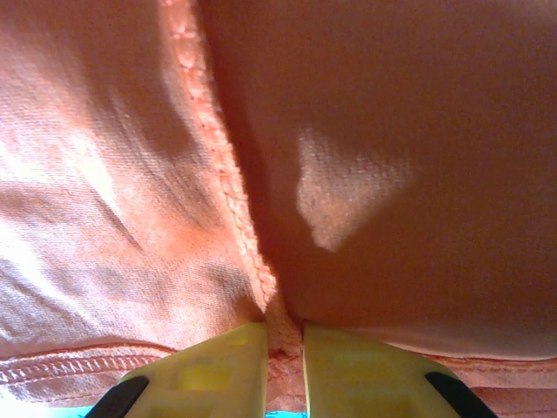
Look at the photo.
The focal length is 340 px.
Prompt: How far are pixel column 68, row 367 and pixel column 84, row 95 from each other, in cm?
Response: The distance is about 9.4 cm.

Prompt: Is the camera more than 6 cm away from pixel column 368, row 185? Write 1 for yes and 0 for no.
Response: 1

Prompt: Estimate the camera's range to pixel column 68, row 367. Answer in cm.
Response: I'd say 11.2 cm.

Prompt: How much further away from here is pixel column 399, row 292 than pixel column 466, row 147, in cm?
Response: by 2.1 cm

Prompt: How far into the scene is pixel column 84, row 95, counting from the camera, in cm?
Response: About 6.7 cm from the camera.

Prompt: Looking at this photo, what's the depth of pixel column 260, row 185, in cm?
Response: Somewhere near 7.5 cm.

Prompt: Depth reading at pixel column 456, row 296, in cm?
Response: I'd estimate 8.6 cm.

